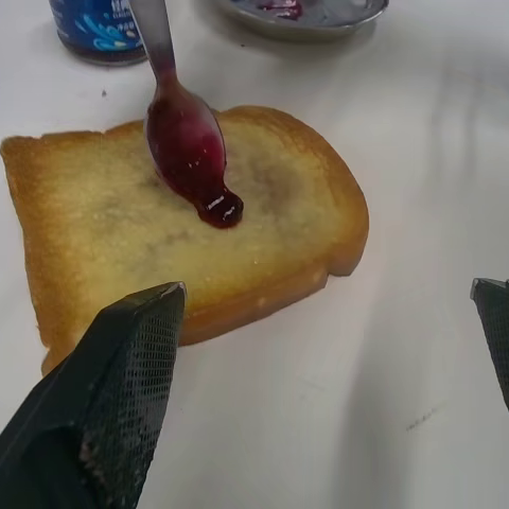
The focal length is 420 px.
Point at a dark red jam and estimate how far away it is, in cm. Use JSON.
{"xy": [188, 151], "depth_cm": 15.5}
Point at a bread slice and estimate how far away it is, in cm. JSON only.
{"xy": [108, 233], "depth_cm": 15.7}
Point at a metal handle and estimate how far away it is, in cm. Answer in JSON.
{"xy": [160, 41], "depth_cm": 13.1}
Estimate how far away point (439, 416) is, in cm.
15.7
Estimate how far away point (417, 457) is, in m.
0.147
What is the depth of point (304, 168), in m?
0.190
